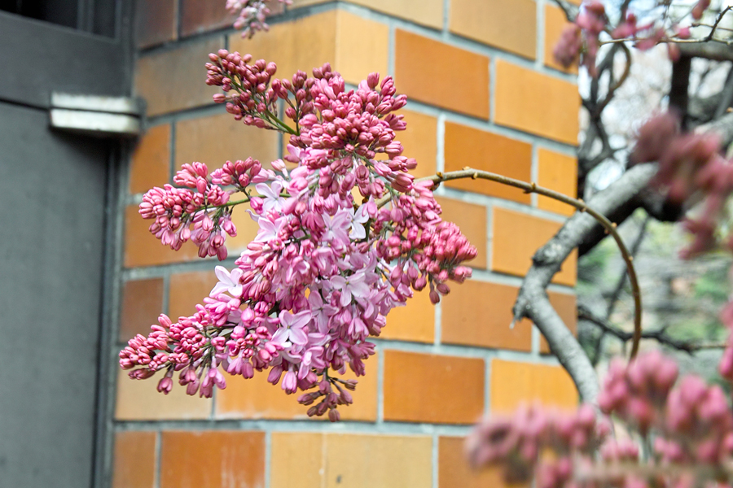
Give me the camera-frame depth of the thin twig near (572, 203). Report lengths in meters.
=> about 0.906 meters
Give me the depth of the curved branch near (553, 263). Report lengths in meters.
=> about 1.086 meters
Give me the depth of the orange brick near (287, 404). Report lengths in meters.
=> about 1.110 meters
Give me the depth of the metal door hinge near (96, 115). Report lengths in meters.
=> about 1.251 meters
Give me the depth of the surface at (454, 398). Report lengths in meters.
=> about 1.193 meters
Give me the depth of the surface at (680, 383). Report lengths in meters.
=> about 0.607 meters
